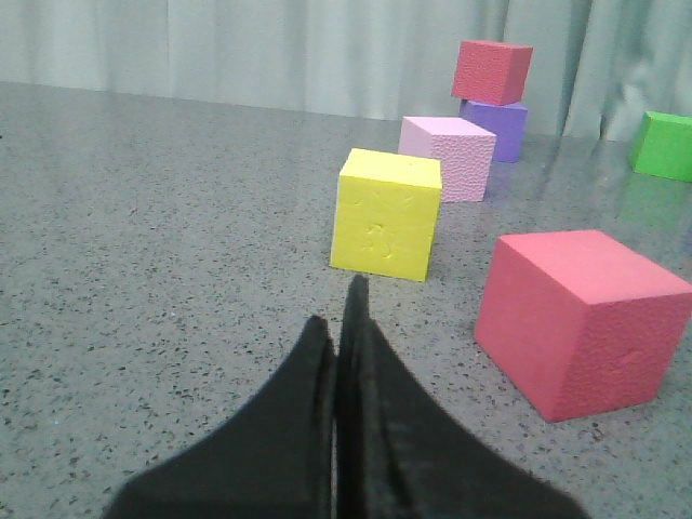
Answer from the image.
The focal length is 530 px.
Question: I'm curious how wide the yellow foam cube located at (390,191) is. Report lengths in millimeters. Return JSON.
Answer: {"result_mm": 59}

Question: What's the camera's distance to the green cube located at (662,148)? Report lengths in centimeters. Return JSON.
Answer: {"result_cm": 59.1}

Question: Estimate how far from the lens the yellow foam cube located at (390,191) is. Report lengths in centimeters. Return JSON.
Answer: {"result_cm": 30.5}

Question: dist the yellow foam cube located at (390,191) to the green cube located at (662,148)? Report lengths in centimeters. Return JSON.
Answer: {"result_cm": 43.8}

